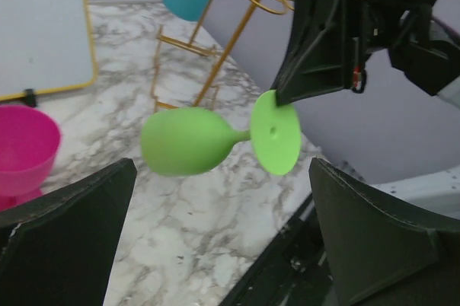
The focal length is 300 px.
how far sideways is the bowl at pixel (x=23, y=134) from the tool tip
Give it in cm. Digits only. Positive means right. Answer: -23.7
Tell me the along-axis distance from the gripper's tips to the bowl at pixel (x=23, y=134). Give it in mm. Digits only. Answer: 131
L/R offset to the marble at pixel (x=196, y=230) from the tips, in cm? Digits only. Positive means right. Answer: -6.1
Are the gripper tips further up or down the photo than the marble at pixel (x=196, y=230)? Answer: up
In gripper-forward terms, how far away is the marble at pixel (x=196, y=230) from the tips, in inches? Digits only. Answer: 4.5
